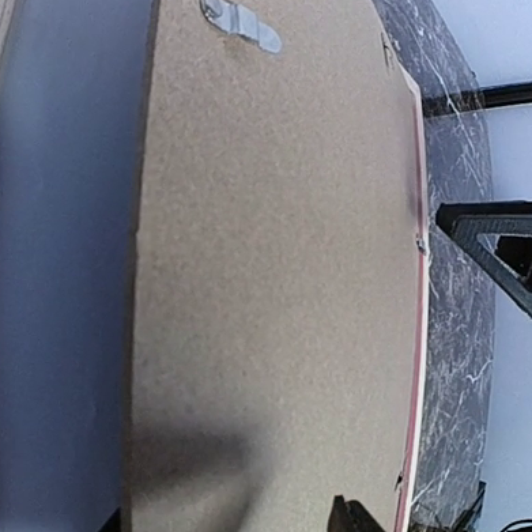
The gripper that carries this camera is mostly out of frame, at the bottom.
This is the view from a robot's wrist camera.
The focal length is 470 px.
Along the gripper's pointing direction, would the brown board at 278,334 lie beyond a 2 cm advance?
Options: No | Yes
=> Yes
